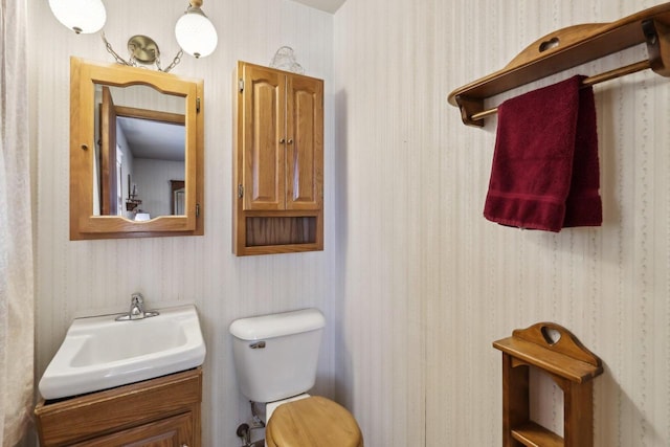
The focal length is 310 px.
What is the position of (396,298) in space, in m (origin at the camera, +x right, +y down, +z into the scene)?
(0.28, 0.34, 1.41)

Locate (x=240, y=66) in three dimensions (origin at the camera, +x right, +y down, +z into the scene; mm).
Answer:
(-448, -742, 1465)

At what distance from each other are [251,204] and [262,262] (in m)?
0.38

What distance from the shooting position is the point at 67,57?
1304 millimetres

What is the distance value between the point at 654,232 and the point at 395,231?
858 millimetres

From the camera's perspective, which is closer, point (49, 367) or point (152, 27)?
point (49, 367)

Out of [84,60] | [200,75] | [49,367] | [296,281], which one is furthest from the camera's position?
[296,281]

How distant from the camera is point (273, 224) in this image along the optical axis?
1718 mm

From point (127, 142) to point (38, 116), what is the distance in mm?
317

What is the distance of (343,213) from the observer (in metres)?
1.83

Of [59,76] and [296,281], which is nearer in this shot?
[59,76]

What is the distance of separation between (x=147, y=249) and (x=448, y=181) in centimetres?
136

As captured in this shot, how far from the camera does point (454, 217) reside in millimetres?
1120

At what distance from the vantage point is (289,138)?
1559 millimetres

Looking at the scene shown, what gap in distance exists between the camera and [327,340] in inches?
75.1

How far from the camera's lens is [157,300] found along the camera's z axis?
1471mm

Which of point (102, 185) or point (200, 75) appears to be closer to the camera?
point (102, 185)

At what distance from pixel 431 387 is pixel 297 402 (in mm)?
642

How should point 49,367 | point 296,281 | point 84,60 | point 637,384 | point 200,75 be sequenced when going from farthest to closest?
point 296,281 → point 200,75 → point 84,60 → point 49,367 → point 637,384

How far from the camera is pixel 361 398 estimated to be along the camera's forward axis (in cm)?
165

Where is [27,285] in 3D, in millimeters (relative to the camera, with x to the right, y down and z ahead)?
(-1094, 220, 1104)

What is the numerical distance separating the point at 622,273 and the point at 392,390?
3.45ft

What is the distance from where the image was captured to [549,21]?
2.74 ft
